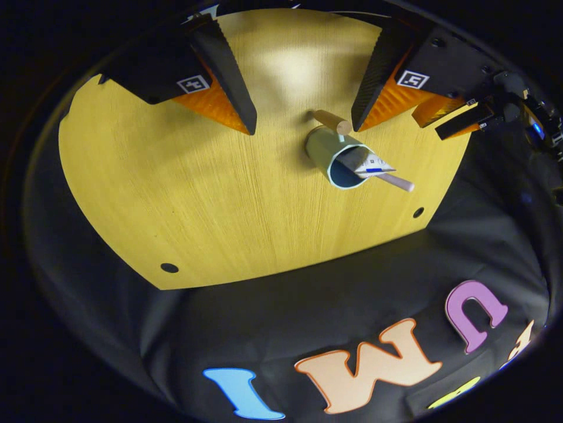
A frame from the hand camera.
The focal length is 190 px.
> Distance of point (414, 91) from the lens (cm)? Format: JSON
{"result_cm": 6.7}
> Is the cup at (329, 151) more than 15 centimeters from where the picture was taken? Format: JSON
{"result": true}
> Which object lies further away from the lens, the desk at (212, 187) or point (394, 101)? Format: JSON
{"result": "desk at (212, 187)"}
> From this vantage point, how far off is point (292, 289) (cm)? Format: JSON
{"result_cm": 55.5}
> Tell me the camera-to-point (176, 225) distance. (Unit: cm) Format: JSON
{"result_cm": 37.1}
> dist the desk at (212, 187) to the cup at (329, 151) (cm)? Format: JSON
{"result_cm": 21.9}
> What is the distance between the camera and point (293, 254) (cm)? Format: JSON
{"result_cm": 55.2}
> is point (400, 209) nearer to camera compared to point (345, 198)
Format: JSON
{"result": false}
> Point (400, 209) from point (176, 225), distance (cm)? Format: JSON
{"result_cm": 63.4}
